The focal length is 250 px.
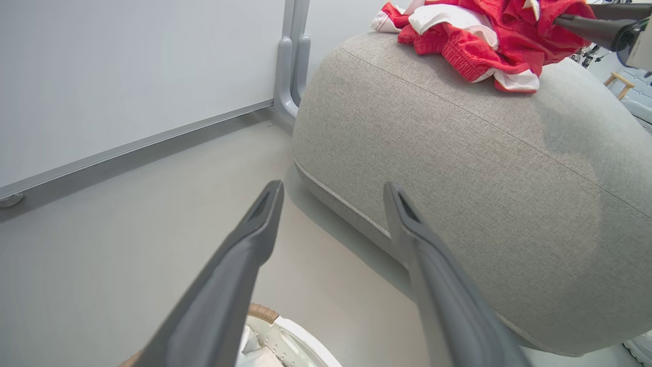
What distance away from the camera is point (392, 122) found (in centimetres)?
31.6

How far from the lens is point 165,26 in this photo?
386 mm

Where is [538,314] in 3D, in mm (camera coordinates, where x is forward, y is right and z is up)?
(298, 267, -178)

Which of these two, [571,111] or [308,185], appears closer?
[571,111]

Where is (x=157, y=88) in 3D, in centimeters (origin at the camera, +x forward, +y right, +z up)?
(43.3, -30.5, 15.4)

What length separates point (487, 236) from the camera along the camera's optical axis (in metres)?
0.30

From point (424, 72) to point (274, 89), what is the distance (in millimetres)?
448

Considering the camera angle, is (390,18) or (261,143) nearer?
(390,18)

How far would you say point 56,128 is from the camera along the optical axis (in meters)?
0.35

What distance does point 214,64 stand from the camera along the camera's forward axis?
0.49 metres

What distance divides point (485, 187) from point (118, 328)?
50.1 cm

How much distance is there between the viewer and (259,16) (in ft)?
1.65

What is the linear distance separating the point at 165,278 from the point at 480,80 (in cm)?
51.8

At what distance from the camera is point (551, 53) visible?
29.8cm

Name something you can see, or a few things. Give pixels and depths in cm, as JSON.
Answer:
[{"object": "metal frame post", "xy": [291, 67], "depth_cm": 66.1}]

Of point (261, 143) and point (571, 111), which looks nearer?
point (571, 111)

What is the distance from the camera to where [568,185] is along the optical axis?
0.25 meters

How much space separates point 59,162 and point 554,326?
0.76 metres
